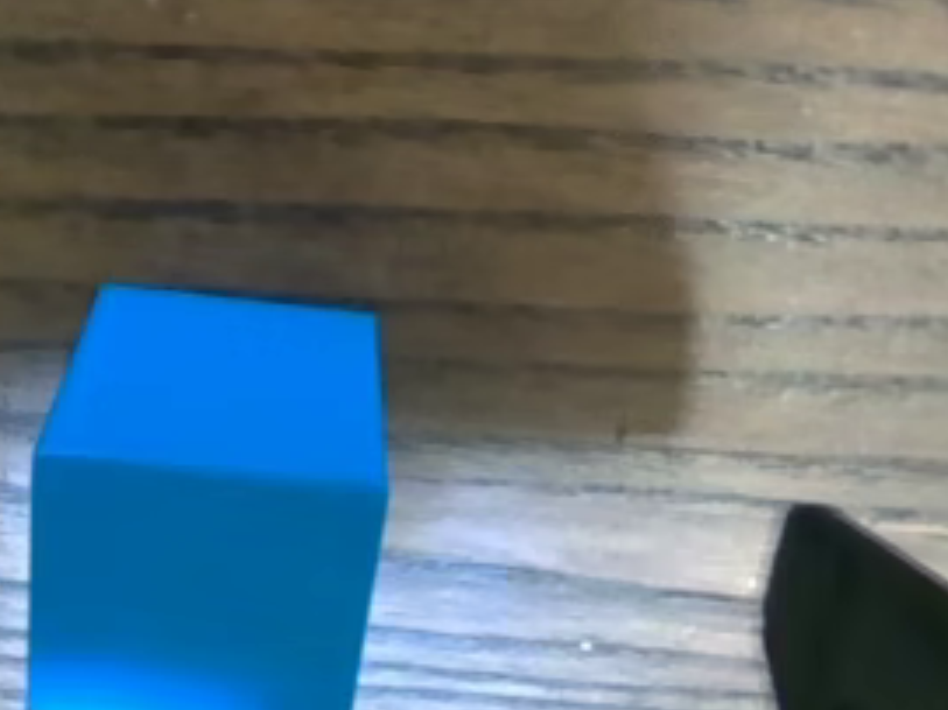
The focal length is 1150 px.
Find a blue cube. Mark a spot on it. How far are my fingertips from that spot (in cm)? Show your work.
Where the fingertips would meet: pixel (337, 563), depth ≈ 9.9 cm
Blue cube: pixel (211, 449), depth ≈ 8.5 cm
Forward = object depth - fingertip depth = 8.5 - 9.9 = -1.4 cm
Right of the fingertips ≈ -0.9 cm
Down from the fingertips ≈ -1.3 cm
Total distance = sqrt(forward^2 + right^2 + down^2) = sqrt((-1.4)^2 + (-0.9)^2 + (-1.3)^2) = 2.1 cm
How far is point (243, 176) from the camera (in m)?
0.103
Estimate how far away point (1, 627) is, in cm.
8.8
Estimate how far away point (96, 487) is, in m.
0.083
